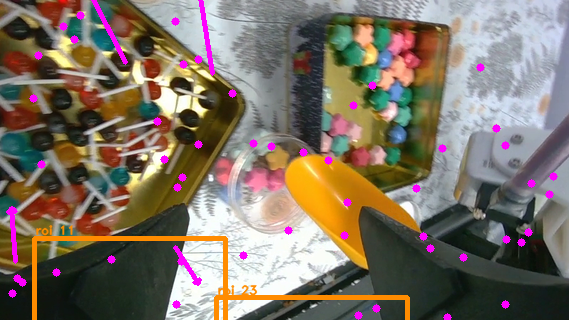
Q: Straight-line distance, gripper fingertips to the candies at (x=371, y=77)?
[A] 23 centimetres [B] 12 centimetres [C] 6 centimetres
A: [A] 23 centimetres
